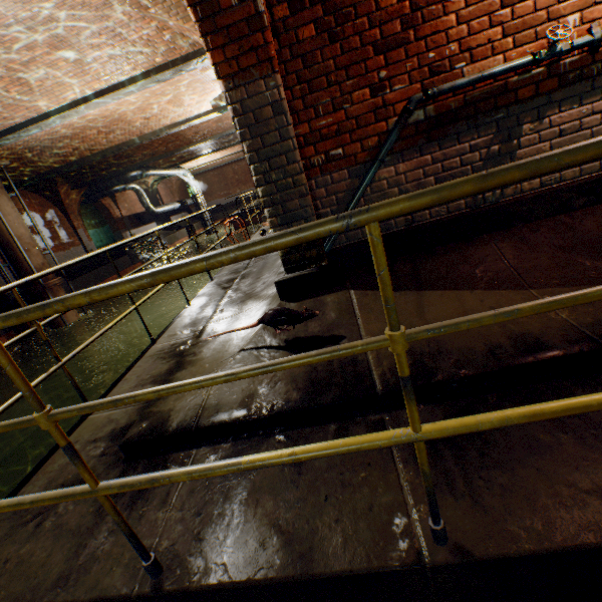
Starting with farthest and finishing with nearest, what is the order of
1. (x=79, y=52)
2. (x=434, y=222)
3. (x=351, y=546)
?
(x=79, y=52) > (x=434, y=222) > (x=351, y=546)

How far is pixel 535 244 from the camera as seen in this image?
2.66 meters

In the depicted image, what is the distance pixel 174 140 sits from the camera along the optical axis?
15.6m

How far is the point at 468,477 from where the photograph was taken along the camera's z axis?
1481 millimetres

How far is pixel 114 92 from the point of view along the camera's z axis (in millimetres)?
7097

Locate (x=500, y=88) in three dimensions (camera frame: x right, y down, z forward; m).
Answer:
(1.58, -1.70, 2.56)

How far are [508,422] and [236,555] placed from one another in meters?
1.27

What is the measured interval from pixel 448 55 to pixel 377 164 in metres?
0.93

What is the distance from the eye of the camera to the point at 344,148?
109 inches

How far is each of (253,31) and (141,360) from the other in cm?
341

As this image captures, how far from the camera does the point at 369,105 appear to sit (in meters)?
2.64

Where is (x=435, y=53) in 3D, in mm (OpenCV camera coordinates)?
(1049, -1932, 2488)

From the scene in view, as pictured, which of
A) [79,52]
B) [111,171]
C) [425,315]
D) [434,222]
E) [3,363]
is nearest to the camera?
[3,363]

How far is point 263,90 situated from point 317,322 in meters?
1.89

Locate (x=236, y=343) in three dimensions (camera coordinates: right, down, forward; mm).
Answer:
(-611, 395, 3011)

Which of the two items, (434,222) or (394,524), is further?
(434,222)

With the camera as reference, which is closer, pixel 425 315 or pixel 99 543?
pixel 99 543

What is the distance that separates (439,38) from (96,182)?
66.6ft

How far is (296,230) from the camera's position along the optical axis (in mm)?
836

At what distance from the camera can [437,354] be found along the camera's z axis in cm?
212

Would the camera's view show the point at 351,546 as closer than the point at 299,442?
Yes

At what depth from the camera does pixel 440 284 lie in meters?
2.68

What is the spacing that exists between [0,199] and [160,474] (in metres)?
14.0
